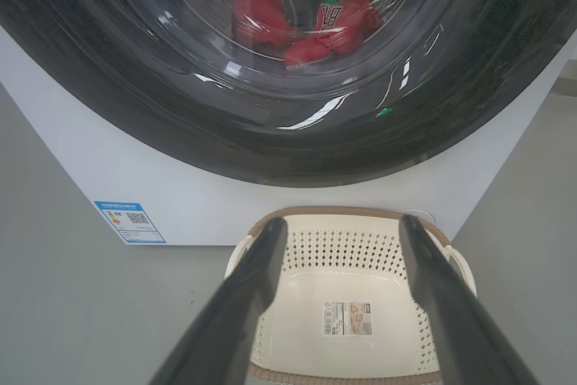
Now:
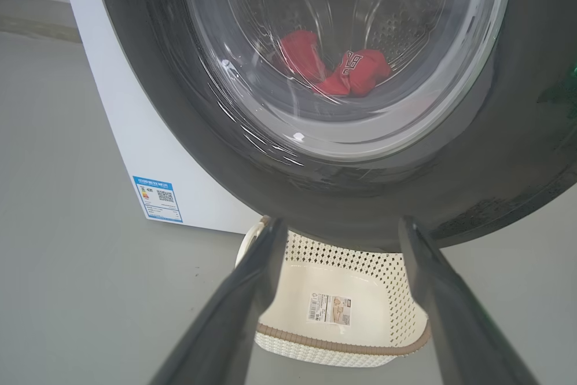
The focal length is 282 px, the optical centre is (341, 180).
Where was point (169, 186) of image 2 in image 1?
[138, 207]
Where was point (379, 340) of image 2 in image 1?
[410, 347]
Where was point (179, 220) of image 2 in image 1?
[161, 241]
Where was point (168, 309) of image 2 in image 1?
[162, 347]
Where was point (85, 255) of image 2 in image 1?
[63, 296]
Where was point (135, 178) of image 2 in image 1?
[98, 203]
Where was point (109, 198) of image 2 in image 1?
[83, 226]
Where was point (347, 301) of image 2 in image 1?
[366, 306]
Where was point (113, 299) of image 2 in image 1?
[99, 344]
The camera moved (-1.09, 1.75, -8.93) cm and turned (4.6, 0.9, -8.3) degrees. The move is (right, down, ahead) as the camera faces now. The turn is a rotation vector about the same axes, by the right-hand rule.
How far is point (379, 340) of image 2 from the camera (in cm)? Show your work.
In image 1: (410, 347)
Lens distortion: small
With the camera's turn undone = (410, 347) rotated by (-4.6, -0.9, 8.3) degrees = (381, 387)
Shift in y = 387 - 340 = 47 px
Pixels from centre = 387 - 180 = 207 px
Depth = (focal length × move down - pixels from centre × move ahead) / shift = (282 × 1.75 - 207 × (-8.93)) / 47 = (493.5 - (-1848.51)) / 47 = 2342.01 / 47 = 49.8 cm
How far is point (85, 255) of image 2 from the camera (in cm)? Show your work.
In image 1: (63, 296)
Lens distortion: too large to triangulate
Depth ≈ 51.1 cm
